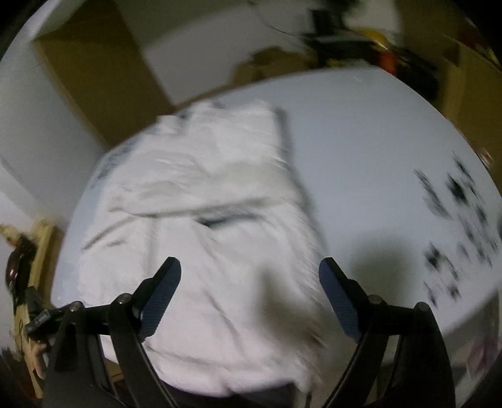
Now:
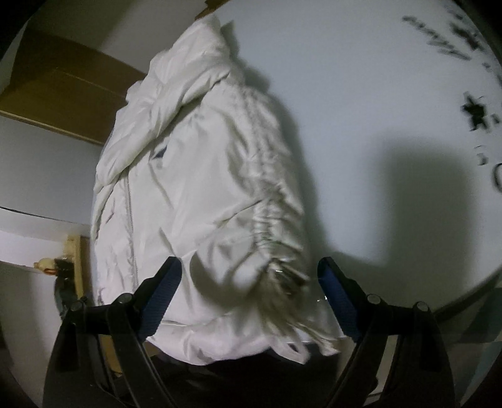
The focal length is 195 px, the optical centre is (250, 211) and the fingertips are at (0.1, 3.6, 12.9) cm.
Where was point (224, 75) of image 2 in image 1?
[292, 196]
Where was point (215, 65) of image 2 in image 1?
[286, 181]
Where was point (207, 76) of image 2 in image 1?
[279, 190]
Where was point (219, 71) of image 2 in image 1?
[288, 190]
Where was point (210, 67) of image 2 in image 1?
[282, 181]
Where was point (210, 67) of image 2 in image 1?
[281, 182]
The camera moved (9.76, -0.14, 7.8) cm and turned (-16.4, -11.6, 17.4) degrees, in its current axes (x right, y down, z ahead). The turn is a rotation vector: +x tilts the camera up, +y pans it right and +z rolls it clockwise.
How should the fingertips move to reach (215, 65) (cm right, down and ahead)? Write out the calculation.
Same point in image 1: (286, 181)
Lens distortion: too large to triangulate
Depth by eye ~ 14.5 cm
Right of the camera ~ -3.4 cm
Down from the camera ~ -14.0 cm
Offset = (right, down, depth) - fingertips = (-3.4, -14.0, 14.5) - (0.1, 3.6, 12.9) = (-3.5, -17.6, 1.6) cm
Between the fingers? no
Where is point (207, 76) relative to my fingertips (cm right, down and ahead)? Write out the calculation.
Same point in image 1: (279, 190)
Lens distortion: too large to triangulate
Depth by eye ~ 14.4 cm
Right of the camera ~ -4.0 cm
Down from the camera ~ -12.4 cm
Offset = (right, down, depth) - fingertips = (-4.0, -12.4, 14.4) - (0.1, 3.6, 12.9) = (-4.1, -16.0, 1.5) cm
Between the fingers? no
